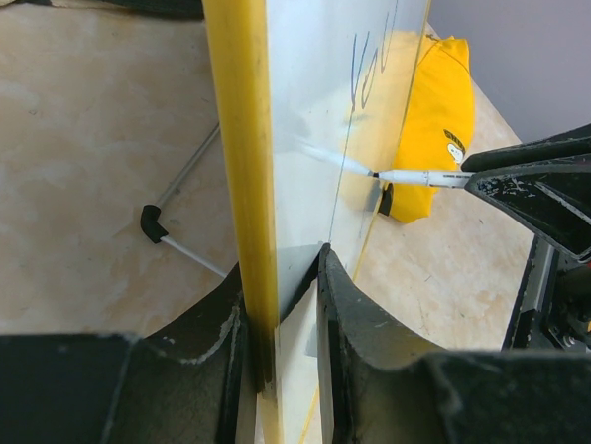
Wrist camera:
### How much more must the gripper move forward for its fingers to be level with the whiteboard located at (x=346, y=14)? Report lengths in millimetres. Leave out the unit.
17

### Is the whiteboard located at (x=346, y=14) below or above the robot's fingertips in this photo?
above

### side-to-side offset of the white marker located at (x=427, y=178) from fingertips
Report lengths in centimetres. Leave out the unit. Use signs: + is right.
+8.5

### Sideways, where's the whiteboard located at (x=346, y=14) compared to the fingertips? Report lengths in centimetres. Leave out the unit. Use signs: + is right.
+1.4

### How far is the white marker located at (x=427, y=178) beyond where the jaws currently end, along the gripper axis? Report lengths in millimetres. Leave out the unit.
99

